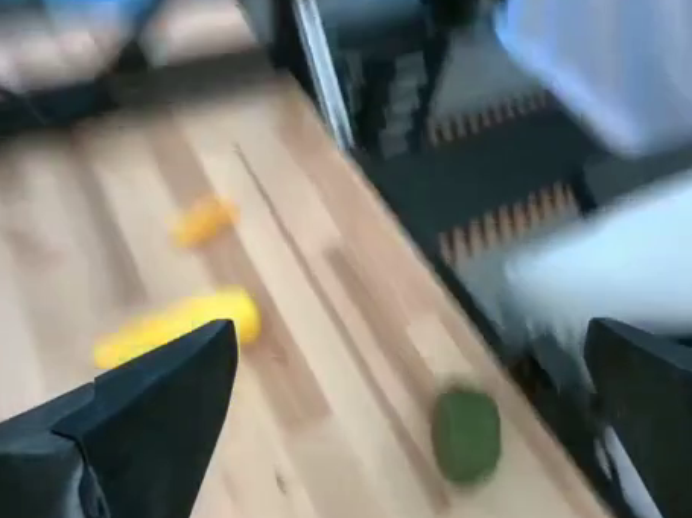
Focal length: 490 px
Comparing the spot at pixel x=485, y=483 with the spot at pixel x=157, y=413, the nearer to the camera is the spot at pixel x=157, y=413.
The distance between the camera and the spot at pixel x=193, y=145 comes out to 52.1cm.
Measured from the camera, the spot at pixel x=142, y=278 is 42.6cm away.
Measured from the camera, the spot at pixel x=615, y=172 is 78.7cm away.
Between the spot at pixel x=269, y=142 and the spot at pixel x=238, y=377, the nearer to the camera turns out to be the spot at pixel x=238, y=377.
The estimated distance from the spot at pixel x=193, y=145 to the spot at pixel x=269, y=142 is 7.9cm.
